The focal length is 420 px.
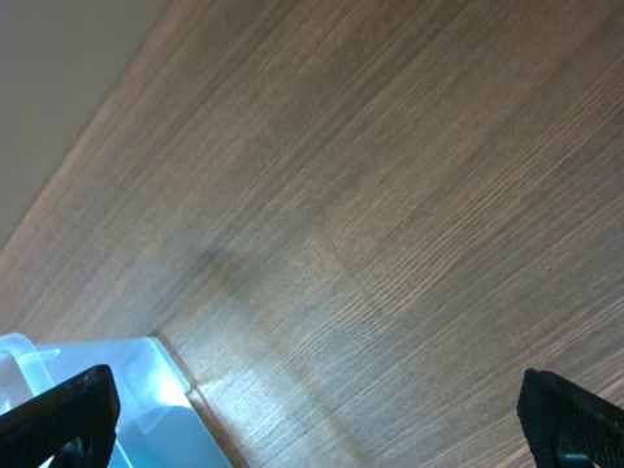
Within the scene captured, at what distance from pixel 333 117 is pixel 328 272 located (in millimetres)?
131

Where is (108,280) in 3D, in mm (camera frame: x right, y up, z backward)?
(-216, -49, -458)

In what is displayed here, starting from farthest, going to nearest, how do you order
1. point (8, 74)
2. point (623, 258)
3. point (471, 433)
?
point (8, 74) > point (471, 433) > point (623, 258)

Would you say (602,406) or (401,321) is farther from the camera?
(401,321)

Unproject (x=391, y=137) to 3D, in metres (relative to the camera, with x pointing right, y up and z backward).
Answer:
(0.065, 0.078, -0.336)

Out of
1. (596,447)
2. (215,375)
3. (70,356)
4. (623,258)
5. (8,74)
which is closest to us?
(596,447)

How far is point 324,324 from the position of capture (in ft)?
1.146

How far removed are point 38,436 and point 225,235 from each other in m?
0.331

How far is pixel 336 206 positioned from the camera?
352 mm

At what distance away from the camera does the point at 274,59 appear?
15.29 inches

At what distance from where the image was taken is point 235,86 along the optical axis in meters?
0.405

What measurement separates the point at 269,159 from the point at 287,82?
71 mm

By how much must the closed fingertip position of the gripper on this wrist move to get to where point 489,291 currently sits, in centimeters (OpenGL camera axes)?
(12.4, -0.7, -20.2)

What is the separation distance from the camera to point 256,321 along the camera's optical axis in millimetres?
376

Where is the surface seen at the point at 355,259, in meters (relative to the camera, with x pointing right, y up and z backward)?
(0.036, -0.020, -0.342)

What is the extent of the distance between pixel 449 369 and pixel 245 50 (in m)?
0.335

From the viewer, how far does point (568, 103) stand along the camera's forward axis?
0.928ft

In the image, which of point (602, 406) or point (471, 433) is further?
point (471, 433)

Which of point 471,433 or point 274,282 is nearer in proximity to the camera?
point 471,433

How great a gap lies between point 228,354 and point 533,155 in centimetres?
30.1

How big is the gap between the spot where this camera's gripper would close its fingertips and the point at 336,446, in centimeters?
27.8

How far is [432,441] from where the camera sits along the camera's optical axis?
306 mm

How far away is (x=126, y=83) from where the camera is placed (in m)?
0.467

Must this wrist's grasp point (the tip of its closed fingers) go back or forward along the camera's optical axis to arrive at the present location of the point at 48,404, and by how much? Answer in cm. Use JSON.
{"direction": "back", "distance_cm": 2.1}

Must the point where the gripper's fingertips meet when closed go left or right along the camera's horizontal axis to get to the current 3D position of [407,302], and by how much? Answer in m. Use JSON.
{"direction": "right", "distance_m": 0.070}

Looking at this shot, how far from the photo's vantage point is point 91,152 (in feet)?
1.587

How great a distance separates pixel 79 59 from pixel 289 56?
9.07 inches
